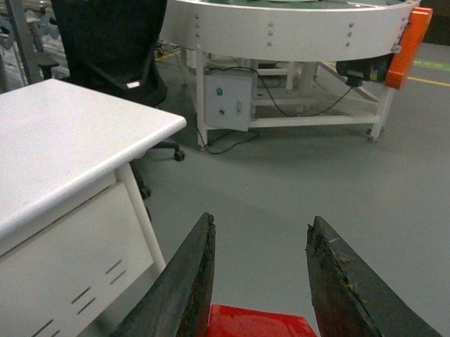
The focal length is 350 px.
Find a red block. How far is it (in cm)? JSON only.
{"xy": [258, 329], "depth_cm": 8.6}
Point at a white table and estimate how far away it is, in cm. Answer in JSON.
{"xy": [40, 154], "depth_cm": 62.7}
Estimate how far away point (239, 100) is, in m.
1.904
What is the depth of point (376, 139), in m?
2.270
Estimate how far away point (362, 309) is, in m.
0.066
